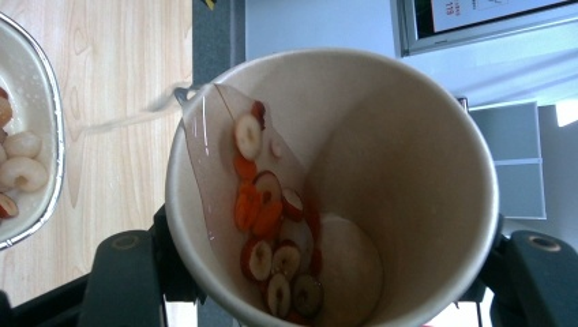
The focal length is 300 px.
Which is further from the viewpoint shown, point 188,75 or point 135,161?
point 188,75

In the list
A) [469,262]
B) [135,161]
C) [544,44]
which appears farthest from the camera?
[544,44]

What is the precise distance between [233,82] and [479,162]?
71mm

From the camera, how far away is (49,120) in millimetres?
192

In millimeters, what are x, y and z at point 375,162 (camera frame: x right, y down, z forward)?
(36, 0, 123)

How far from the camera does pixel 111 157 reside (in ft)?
1.183

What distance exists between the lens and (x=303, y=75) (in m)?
0.101

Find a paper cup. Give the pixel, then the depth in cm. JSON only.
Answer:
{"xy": [327, 184], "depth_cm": 15.2}

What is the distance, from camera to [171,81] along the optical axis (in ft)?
1.510

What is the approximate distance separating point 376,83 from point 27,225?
8.24 inches

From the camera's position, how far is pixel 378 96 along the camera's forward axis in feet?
0.325

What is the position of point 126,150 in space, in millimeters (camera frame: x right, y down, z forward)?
(-208, -16, 379)

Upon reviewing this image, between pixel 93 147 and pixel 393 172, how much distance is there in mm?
350

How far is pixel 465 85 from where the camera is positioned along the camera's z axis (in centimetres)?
148.5

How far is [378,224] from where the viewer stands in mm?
139

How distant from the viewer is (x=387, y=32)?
54.41 inches

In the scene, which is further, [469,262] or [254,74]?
[254,74]

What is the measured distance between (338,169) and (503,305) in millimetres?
86
